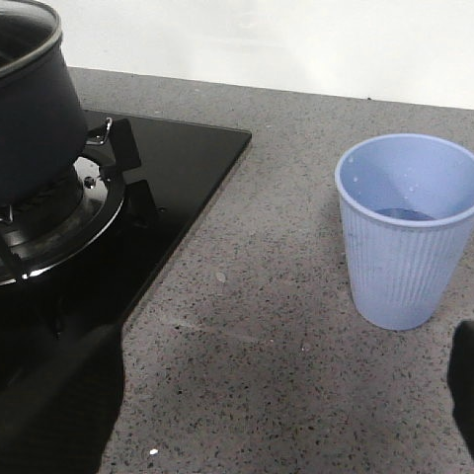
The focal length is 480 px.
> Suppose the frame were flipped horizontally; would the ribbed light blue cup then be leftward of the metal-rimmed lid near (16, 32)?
Yes
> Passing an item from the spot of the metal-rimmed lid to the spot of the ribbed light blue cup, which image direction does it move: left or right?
Right
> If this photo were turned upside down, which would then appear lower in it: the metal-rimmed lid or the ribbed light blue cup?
The metal-rimmed lid
